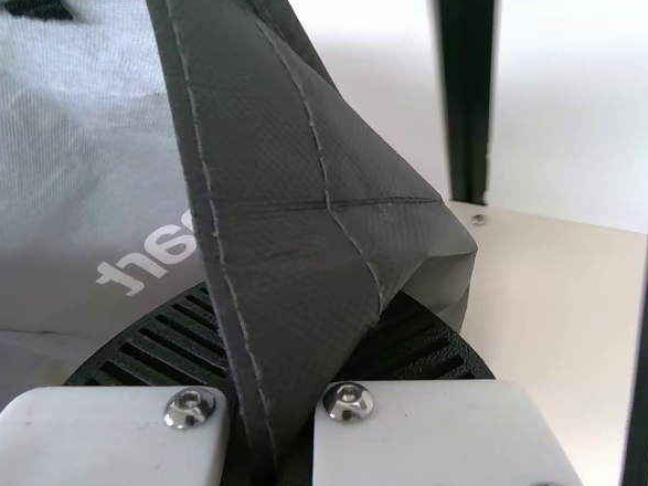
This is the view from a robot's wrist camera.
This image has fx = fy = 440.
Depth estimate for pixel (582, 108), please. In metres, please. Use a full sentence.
The distance between the lens and pixel (582, 108) is 0.321 m.
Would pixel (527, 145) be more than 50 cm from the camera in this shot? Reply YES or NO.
NO
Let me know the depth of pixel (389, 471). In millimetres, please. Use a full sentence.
The distance from the camera to pixel (389, 471) is 58 mm.
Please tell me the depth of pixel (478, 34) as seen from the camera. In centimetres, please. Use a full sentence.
The camera is separated from pixel (478, 34) by 29.8 cm.
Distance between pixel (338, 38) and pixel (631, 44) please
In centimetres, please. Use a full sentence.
Measured point to point, pixel (338, 38) and pixel (631, 44) are 20.4 cm apart.
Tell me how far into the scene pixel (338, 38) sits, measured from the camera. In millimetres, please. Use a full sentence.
Pixel (338, 38) is at a depth of 350 mm.
